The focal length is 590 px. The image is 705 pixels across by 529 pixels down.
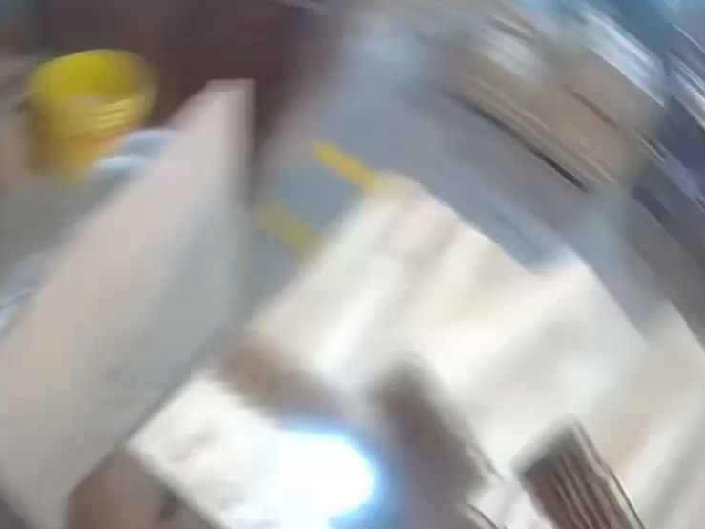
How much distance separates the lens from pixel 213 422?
0.68m

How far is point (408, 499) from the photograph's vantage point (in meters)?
0.70

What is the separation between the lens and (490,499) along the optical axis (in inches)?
27.66

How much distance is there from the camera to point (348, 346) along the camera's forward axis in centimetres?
76.0

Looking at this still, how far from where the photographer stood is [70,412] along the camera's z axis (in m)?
0.60

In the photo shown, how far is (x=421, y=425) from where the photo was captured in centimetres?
71.5

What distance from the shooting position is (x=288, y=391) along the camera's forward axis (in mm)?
714

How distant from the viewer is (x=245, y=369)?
2.339 feet
